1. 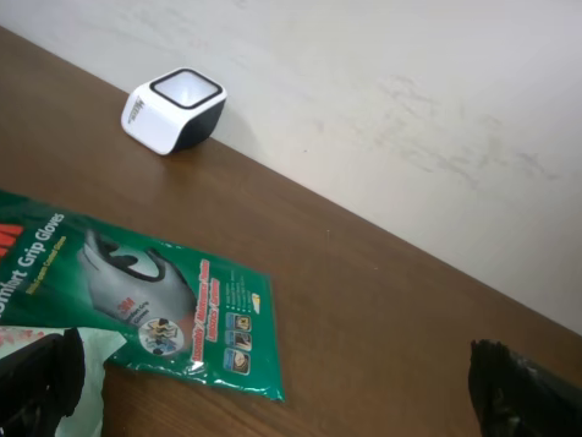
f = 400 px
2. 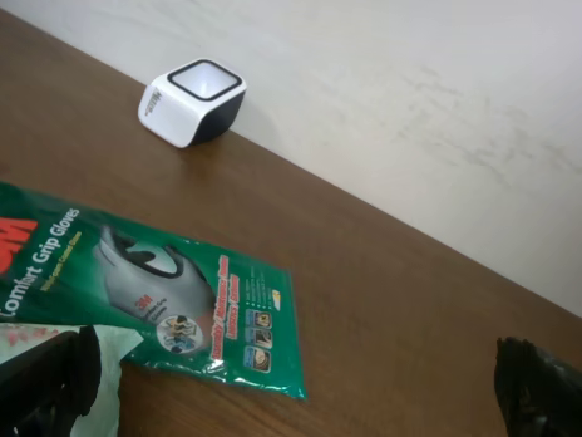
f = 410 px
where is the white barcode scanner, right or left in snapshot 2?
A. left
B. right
A.
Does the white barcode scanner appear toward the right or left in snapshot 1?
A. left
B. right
A.
